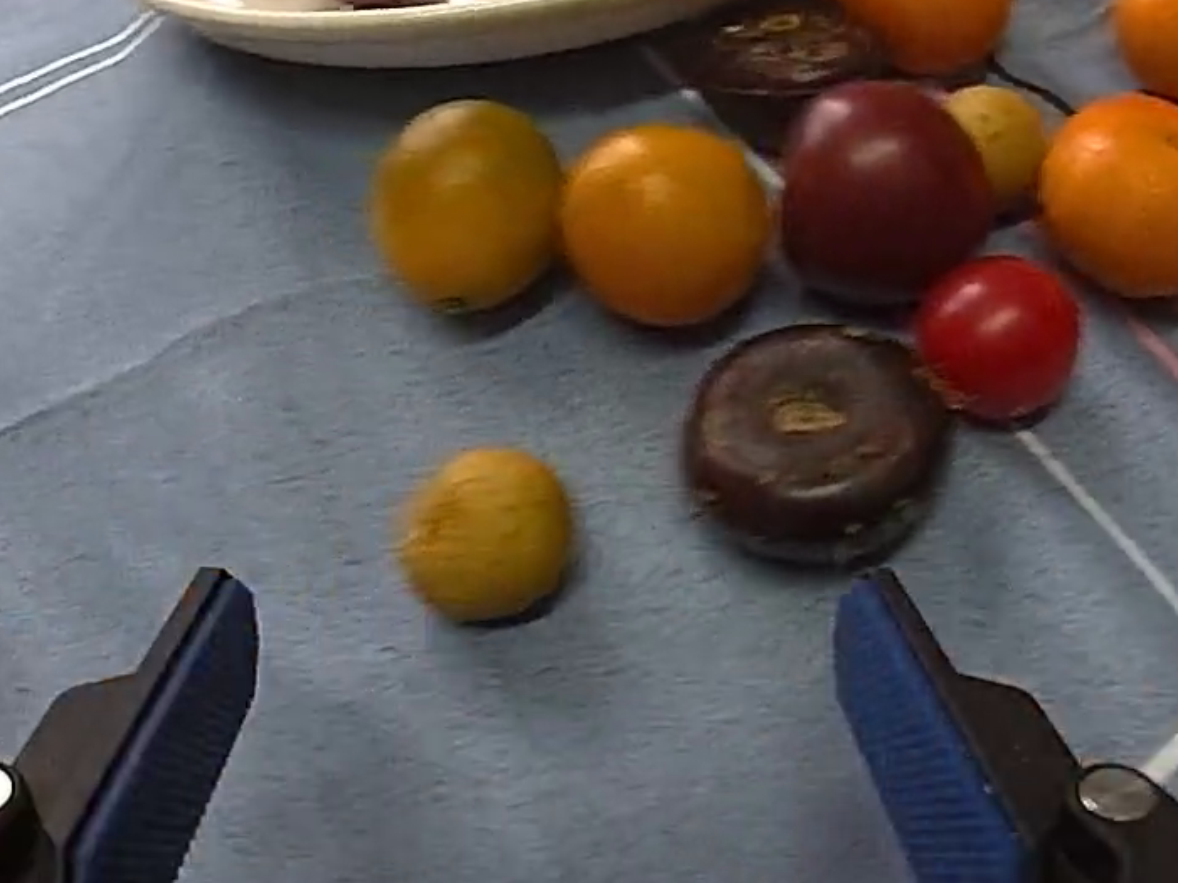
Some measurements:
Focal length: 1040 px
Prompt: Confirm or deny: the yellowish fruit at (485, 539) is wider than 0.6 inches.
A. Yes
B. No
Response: A.

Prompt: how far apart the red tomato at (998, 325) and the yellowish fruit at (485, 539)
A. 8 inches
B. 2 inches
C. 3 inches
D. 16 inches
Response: C.

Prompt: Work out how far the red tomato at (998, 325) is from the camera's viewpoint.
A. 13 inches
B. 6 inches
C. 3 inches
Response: B.

